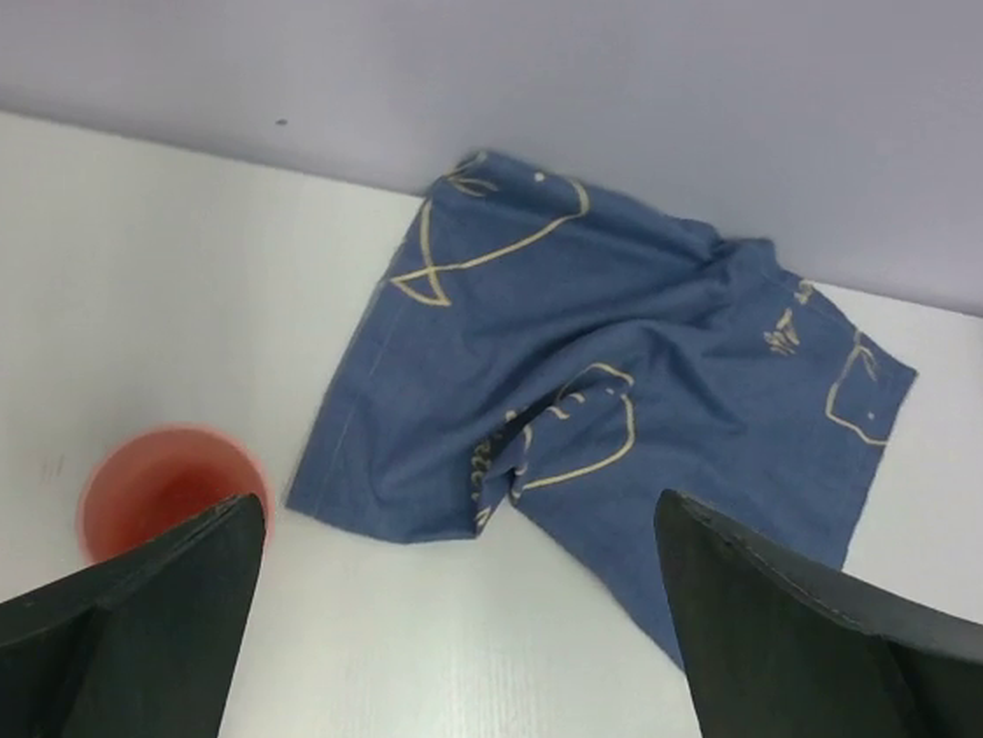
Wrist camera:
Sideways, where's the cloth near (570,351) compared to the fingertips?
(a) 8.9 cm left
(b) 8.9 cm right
b
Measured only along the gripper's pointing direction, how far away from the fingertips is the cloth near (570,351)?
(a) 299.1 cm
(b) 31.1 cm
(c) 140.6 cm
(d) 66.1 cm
b
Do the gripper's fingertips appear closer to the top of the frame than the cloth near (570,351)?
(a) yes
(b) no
b
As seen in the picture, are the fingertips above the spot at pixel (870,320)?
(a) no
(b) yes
a
